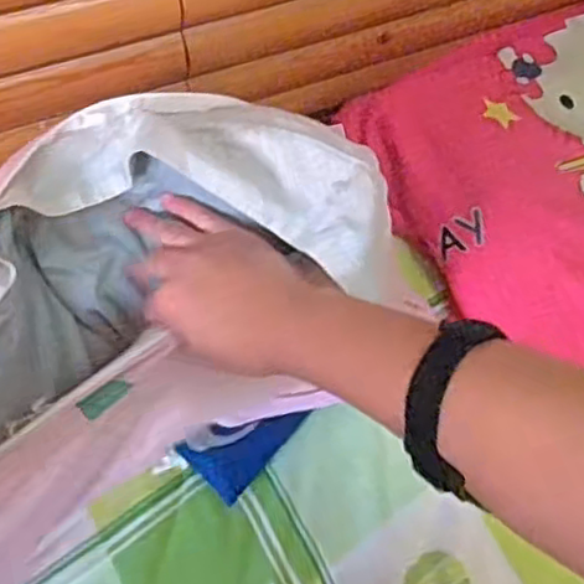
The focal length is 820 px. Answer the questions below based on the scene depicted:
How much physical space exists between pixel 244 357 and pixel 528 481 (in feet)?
0.590

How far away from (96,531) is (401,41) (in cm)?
59.9

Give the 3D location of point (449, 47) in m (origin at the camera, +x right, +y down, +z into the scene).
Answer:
(0.186, -0.288, 0.940)

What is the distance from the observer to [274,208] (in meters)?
0.538

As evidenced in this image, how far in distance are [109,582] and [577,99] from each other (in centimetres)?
69.1

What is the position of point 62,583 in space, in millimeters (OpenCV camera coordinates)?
(-196, 241, 745)

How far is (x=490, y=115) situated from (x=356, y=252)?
450mm

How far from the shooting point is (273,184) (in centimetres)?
53.4

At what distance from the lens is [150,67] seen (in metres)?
0.790

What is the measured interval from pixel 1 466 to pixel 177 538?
25.8 centimetres

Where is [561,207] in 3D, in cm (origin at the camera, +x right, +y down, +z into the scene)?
(27.9, -9.1, 86.3)

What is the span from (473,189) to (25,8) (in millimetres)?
476

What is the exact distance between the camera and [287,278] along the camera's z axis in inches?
20.20

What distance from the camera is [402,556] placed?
0.781 meters

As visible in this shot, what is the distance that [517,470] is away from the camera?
0.377 meters

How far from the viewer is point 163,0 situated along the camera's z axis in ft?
2.450

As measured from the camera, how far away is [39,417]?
1.807ft

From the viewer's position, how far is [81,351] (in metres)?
0.635
